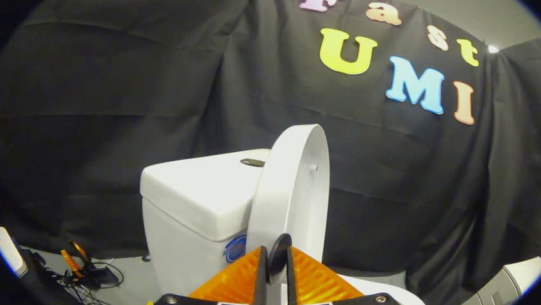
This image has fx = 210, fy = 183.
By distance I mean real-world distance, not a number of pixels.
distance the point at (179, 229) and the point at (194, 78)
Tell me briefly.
That's roughly 91.8 centimeters.

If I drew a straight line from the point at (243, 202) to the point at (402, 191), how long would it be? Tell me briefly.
I get 103.9 centimeters.

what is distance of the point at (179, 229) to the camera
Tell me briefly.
It's roughly 16.3 centimeters from the lens.

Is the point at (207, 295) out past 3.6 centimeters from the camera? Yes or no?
yes

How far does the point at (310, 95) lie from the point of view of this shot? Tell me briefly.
101.5 centimeters.

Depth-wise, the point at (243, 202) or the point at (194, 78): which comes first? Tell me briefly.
I'd say the point at (243, 202).

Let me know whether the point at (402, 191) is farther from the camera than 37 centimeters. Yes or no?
yes

